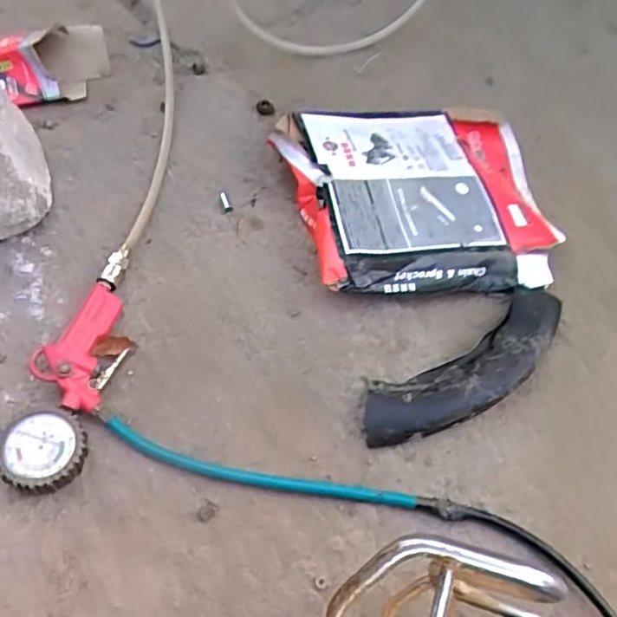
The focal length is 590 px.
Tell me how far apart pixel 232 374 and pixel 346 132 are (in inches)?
12.51

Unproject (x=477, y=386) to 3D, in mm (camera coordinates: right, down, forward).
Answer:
(161, 75, 562)

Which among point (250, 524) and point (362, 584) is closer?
point (362, 584)

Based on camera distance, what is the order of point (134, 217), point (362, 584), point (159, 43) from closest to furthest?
point (362, 584), point (134, 217), point (159, 43)

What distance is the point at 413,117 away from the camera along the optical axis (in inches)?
29.61

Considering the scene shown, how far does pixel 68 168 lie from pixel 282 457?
41.6cm

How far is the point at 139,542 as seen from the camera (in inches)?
19.56

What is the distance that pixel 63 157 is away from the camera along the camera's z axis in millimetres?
692

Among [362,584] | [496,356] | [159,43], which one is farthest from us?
[159,43]

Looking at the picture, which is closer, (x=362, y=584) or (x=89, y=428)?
(x=362, y=584)

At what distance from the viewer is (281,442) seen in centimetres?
55.1

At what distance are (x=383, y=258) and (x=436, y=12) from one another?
384 millimetres

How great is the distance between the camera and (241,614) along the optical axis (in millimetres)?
472

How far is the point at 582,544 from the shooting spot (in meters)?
0.523

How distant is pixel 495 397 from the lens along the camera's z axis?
0.564m

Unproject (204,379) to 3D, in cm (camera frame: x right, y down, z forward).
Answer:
(-10.1, 7.0, 57.4)

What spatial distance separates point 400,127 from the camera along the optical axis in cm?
72.9

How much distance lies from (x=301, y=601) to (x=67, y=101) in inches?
25.08

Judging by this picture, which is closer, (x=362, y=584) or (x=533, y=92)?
(x=362, y=584)

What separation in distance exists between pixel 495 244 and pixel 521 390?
0.165 meters

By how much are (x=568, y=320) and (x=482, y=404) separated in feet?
0.524

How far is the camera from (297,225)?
677 mm

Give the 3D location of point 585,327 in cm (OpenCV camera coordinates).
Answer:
(29.7, 2.0, 63.3)
